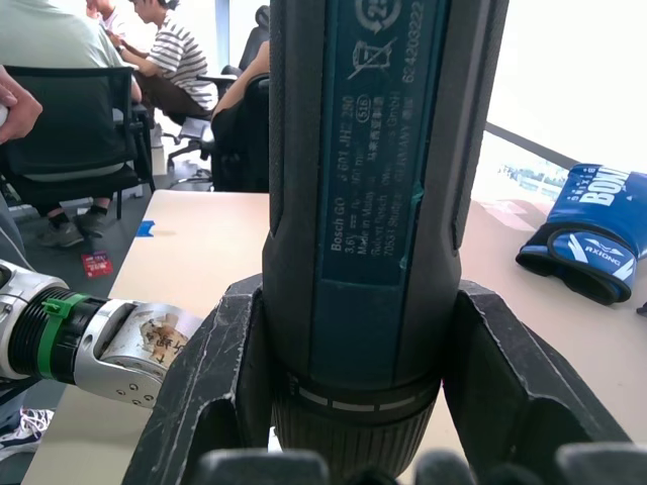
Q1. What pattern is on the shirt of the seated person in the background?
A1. Horizontal dark and white stripes

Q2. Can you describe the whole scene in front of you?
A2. Your gripper is holding a dark Bosch power tool upright over a light-coloured table. A blue glove-like item lies on the table to the right, and a silver and black mechanical part with a green band is at the left. Behind the table, several people are gathered near black office chairs in a bright room.

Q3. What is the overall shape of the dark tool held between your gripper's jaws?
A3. Roughly cylindrical

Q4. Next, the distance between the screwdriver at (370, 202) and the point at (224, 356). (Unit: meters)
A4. roughly 0.032 meters

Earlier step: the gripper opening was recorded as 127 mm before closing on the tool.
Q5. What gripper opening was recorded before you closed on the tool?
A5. 127 mm

